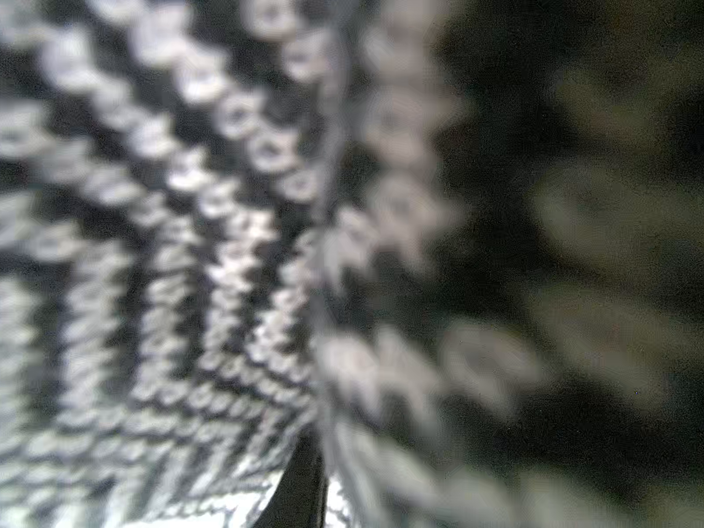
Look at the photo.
Q: Estimate the camera's range to the spot at (117, 510). Measure in inches.
A: Close to 2.9 inches.
Q: Estimate the camera's range to the spot at (273, 459). Measure in inches.
A: Close to 3.4 inches.
Q: Estimate the camera's range to the spot at (280, 419). Measure in inches.
A: Close to 3.2 inches.
Q: Estimate the camera's range to the spot at (122, 510). Measure in inches.
A: Close to 3.0 inches.
Q: Estimate the camera's range to the spot at (322, 504). Measure in inches.
A: Close to 2.6 inches.
Q: Estimate the camera's range to the spot at (217, 486). Measure in inches.
A: Close to 3.3 inches.
